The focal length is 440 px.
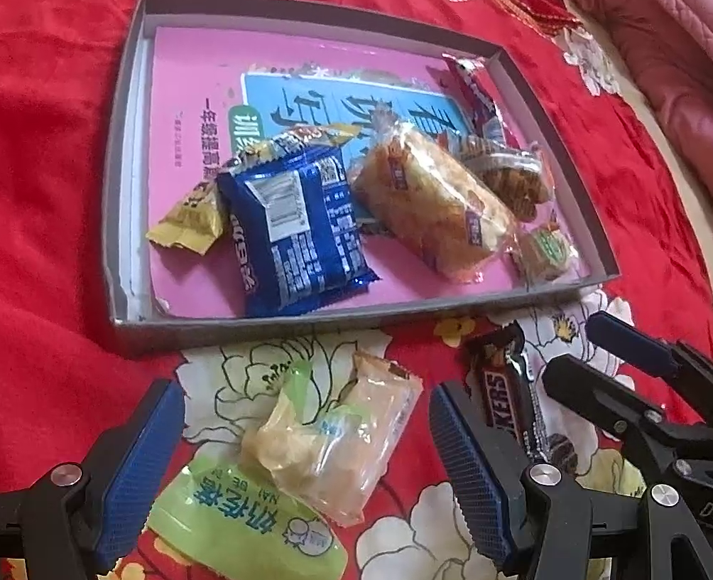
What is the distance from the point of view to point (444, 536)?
18.4cm

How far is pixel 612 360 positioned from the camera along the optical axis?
0.27m

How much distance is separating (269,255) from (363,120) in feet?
0.45

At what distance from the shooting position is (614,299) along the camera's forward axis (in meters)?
0.30

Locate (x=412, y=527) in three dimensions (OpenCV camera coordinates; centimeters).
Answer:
(2.8, 11.0, 18.2)

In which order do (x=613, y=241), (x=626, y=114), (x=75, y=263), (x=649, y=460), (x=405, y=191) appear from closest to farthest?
1. (x=649, y=460)
2. (x=75, y=263)
3. (x=405, y=191)
4. (x=613, y=241)
5. (x=626, y=114)

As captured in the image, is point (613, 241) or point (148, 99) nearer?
point (148, 99)

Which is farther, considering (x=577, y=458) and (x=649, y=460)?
(x=577, y=458)

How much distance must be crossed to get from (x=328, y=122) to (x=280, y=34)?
0.09 metres

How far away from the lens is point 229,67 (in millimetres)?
245

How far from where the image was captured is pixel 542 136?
317 mm

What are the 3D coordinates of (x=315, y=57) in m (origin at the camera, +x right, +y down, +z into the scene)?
(-0.026, -0.163, 0.277)

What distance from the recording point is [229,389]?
0.17 metres

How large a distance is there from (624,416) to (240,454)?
0.15 meters

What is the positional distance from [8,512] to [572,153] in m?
0.42

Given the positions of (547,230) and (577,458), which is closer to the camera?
(577,458)

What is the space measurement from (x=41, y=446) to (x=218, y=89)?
0.21 m

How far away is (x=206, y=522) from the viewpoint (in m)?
0.15

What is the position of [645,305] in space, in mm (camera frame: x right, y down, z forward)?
(239, 15, 304)

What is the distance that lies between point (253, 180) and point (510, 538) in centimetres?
15.9

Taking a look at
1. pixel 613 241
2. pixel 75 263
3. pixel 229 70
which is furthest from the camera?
pixel 613 241

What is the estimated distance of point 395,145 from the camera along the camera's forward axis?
0.20m

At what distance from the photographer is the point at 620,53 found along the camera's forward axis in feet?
2.01
